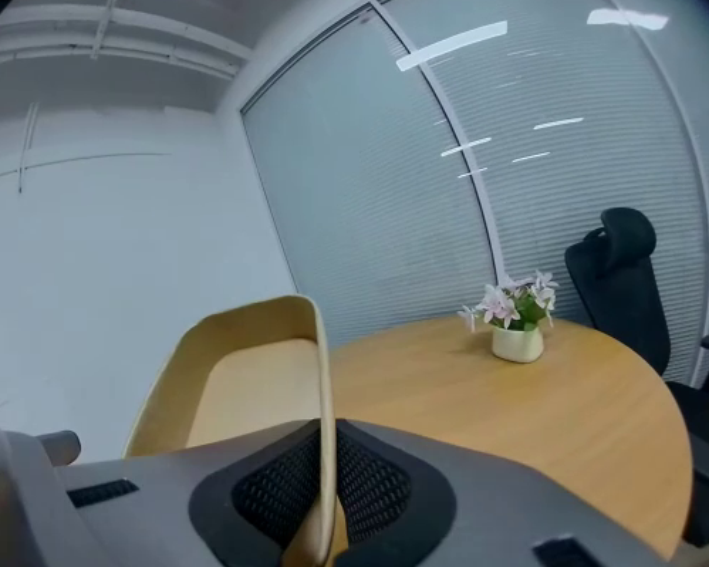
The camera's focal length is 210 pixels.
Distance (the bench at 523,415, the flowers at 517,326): 197 mm
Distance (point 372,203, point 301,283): 596 mm
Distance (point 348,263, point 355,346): 423 mm
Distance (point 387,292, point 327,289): 334 mm
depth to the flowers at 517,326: 404 mm
